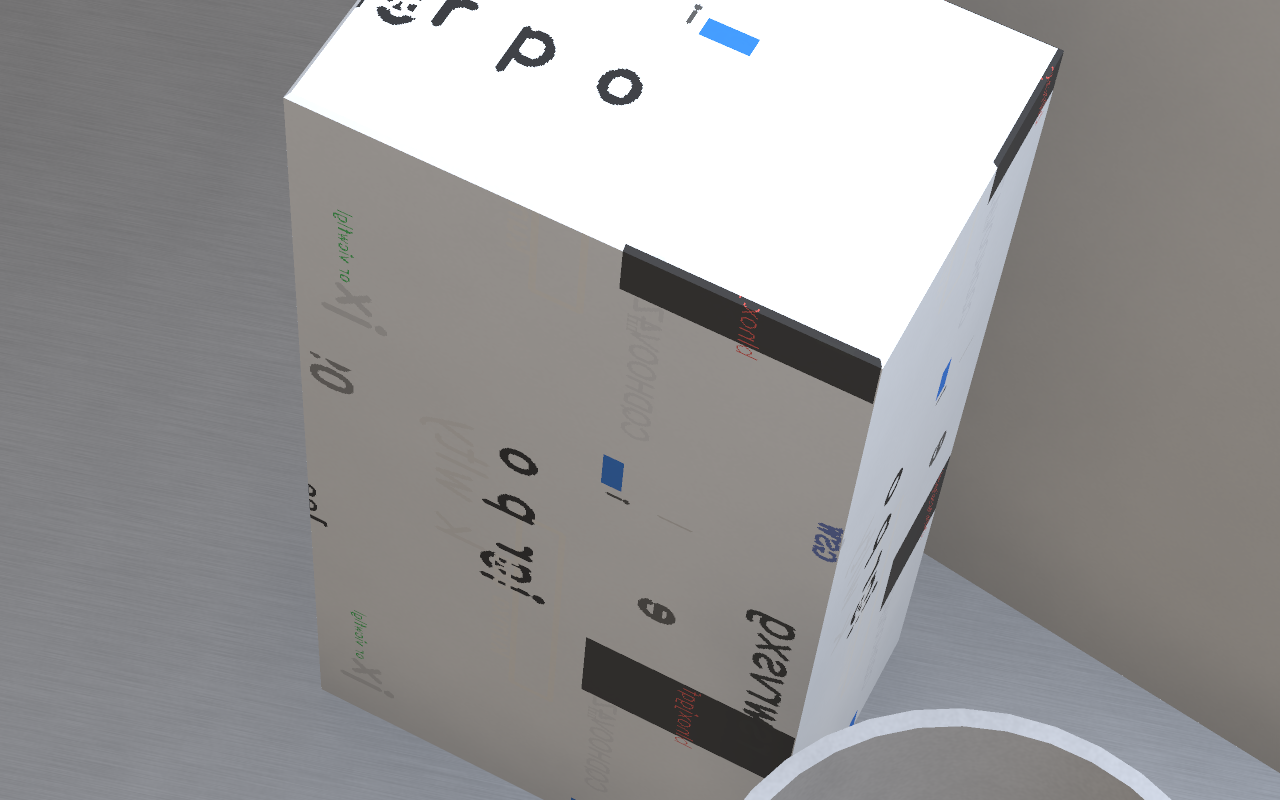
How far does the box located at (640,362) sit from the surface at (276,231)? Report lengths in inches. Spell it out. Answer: Nine inches.
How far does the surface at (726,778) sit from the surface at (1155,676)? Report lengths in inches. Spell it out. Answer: Four inches.
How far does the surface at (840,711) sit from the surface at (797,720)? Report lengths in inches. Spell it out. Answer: Two inches.
